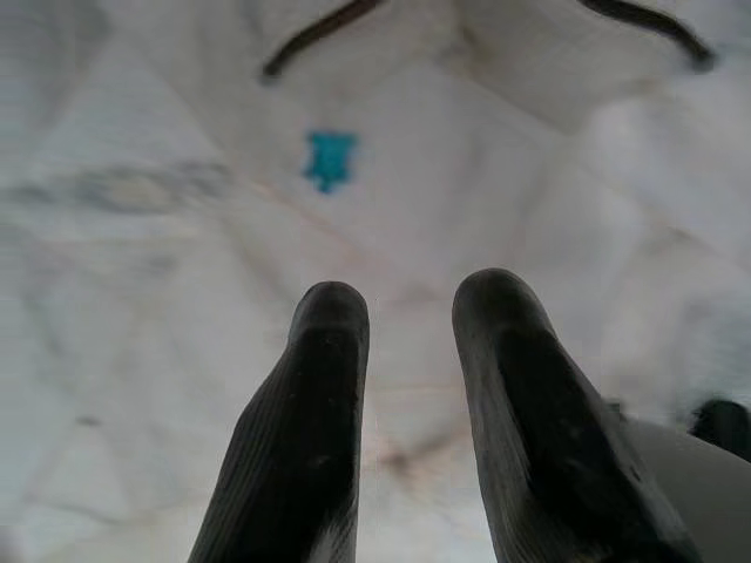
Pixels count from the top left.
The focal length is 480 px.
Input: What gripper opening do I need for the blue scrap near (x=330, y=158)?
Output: 6.3 centimeters
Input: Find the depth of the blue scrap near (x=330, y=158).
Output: 67.4 centimeters
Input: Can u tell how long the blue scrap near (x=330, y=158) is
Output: 9.4 centimeters
